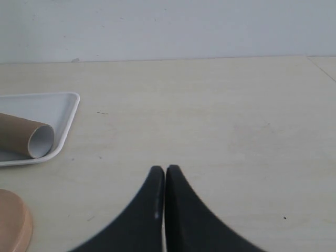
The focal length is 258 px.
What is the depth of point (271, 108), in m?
0.474
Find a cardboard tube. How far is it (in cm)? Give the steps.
Location: (23, 137)
Edges: (21, 154), (28, 119)
Span in pixels = sqrt((28 - 21)^2 + (154 - 119)^2) = 36 px
Physical span: about 5.0 cm
Depth = focal length * physical span / span in pixels = 258 * 5.0 / 36 = 35.8 cm
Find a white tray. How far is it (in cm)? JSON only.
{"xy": [63, 102], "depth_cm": 50.4}
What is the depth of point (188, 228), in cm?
7.0
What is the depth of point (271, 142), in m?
0.398
